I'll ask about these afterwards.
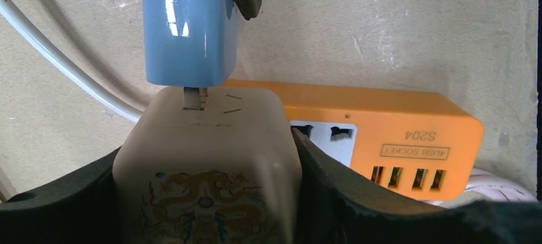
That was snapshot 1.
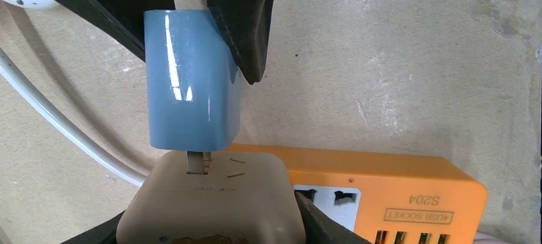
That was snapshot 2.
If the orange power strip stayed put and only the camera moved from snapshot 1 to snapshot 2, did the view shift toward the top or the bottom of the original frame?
The top
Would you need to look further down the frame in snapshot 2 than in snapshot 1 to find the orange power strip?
Yes
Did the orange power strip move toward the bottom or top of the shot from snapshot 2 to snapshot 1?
Top
